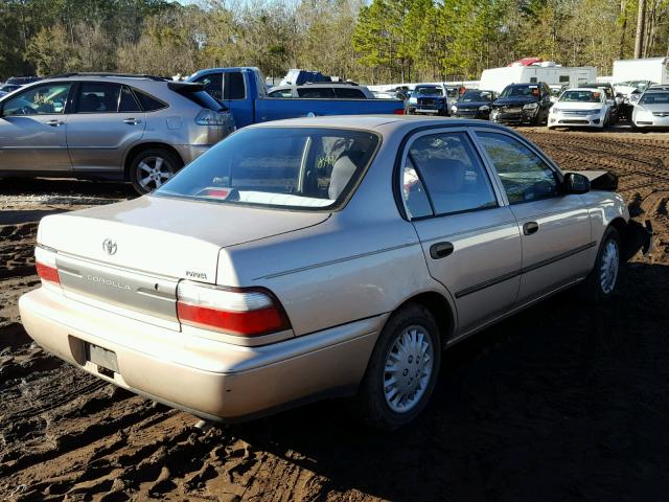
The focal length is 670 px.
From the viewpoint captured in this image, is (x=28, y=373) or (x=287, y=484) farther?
(x=28, y=373)

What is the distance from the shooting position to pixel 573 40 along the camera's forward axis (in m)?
58.0

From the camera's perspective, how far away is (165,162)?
381 inches

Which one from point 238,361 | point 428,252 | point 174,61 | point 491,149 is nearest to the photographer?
point 238,361

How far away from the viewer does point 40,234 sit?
141 inches

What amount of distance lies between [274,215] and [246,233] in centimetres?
34

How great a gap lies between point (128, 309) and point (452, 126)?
227 cm

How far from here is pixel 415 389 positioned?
3621mm

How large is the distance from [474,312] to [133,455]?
2054mm

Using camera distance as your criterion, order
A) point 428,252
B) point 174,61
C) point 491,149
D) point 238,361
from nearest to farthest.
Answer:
point 238,361, point 428,252, point 491,149, point 174,61

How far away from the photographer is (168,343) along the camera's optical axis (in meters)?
2.92

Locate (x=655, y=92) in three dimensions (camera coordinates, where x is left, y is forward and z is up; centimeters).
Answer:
(-1159, 2403, 571)

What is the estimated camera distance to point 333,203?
3369 mm

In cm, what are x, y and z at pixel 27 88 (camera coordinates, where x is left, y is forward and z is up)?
(445, 966, 236)

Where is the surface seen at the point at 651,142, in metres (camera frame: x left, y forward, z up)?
(-9.27, 19.47, 3.16)

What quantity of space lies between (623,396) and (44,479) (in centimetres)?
318

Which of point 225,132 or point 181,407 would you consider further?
point 225,132

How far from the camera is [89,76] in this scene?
979cm

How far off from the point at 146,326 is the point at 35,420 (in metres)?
1.10

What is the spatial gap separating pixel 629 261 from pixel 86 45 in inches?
2427

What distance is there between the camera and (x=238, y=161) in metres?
4.00

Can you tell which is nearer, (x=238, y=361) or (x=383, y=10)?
(x=238, y=361)

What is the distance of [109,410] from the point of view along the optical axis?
12.2ft
